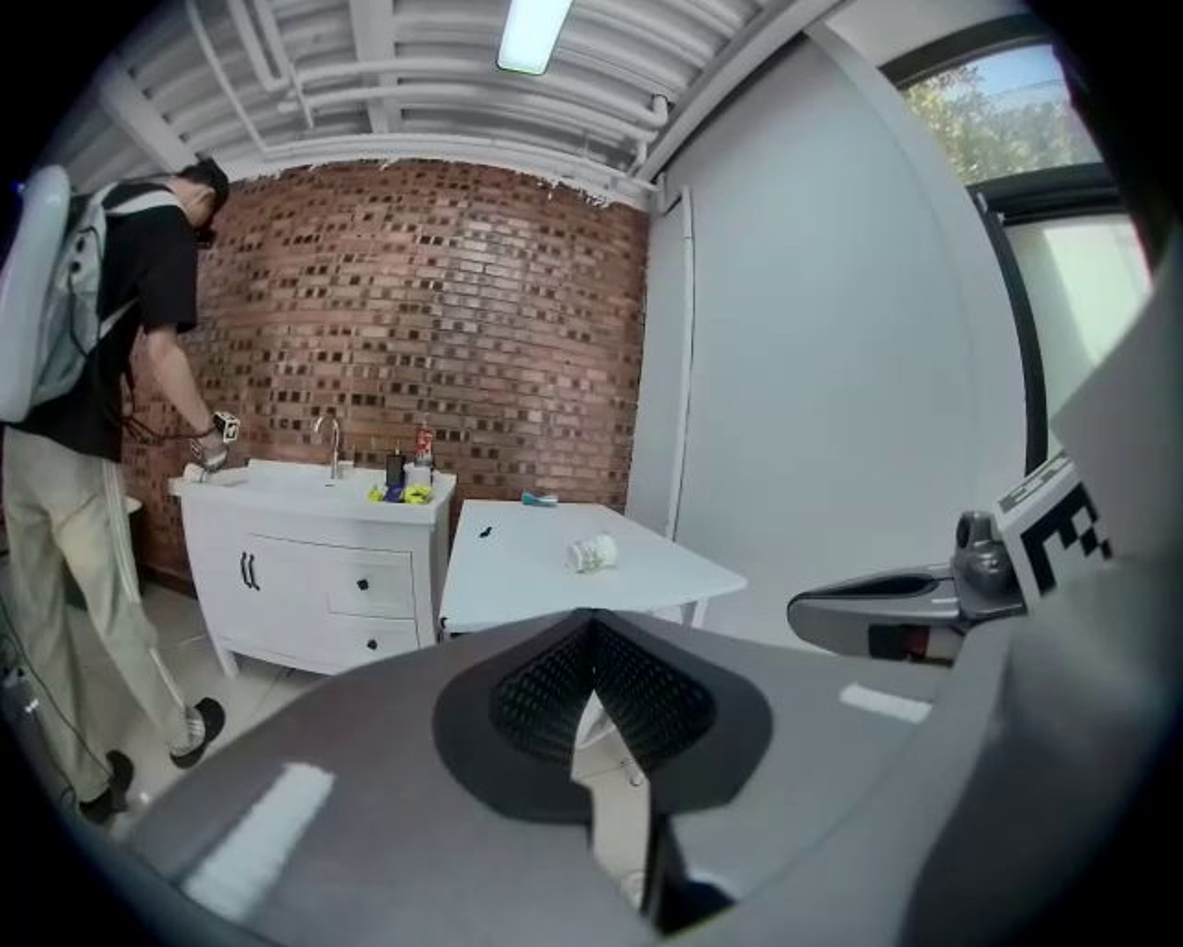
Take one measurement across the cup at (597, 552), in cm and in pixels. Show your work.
Actual size ≈ 9.9 cm
Opposite edges: (568, 562), (616, 546)
Apparent size = √((616 − 568)² + (562 − 546)²) = 51 px
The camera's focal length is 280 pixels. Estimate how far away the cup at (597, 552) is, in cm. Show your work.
Distance = focal length × actual size ÷ apparent size = 280 × 9.9 ÷ 51 = 54.4 cm
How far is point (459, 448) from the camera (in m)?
1.137
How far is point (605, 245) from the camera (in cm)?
125.5
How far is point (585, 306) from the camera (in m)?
1.257
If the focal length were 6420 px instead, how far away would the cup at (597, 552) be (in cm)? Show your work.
Distance = focal length × actual size ÷ apparent size = 6420 × 9.9 ÷ 51 = 1246.2 cm
